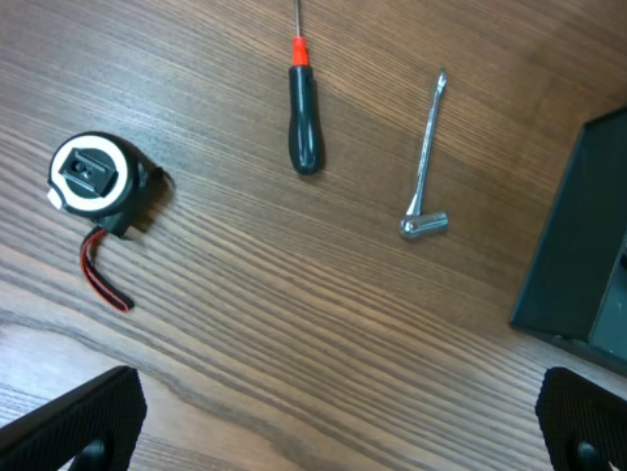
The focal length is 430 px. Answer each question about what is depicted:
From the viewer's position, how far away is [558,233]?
0.305 meters

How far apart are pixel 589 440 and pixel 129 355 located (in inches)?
11.14

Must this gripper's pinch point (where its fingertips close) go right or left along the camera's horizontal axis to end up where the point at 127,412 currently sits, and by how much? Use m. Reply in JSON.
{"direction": "left", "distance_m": 0.045}

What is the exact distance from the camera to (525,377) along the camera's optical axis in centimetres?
32.0

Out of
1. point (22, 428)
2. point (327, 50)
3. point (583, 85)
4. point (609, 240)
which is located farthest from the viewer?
point (583, 85)

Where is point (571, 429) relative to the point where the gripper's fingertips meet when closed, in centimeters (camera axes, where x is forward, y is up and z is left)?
(-1.6, -0.4, -4.5)

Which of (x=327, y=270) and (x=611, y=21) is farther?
(x=611, y=21)

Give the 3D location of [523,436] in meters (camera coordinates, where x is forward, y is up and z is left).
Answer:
(0.317, -0.157, -0.164)

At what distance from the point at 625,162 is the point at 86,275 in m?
0.363

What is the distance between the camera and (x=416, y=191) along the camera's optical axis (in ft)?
1.033

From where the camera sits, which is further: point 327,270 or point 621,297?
point 621,297

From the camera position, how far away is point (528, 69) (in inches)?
13.12

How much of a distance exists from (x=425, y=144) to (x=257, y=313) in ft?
0.575

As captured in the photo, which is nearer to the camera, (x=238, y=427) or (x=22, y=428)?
(x=22, y=428)

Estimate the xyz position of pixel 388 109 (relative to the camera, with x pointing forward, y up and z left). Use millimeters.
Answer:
(319, 96, -57)

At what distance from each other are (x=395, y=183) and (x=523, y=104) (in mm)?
129

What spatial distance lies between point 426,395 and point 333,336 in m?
0.084

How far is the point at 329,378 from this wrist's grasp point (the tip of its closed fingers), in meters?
0.221

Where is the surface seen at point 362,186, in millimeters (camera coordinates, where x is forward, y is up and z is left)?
(314, 36, -37)

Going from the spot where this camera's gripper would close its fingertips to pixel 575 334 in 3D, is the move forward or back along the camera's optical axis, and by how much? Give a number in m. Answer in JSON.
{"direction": "forward", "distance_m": 0.152}

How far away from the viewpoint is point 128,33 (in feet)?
0.994

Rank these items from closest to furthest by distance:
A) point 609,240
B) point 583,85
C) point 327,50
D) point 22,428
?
1. point 22,428
2. point 609,240
3. point 327,50
4. point 583,85

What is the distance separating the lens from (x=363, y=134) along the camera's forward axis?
0.316m

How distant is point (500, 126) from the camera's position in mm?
328

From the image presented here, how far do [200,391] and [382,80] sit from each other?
261 mm

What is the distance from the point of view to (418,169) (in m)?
0.317

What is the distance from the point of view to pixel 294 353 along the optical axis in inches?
11.94
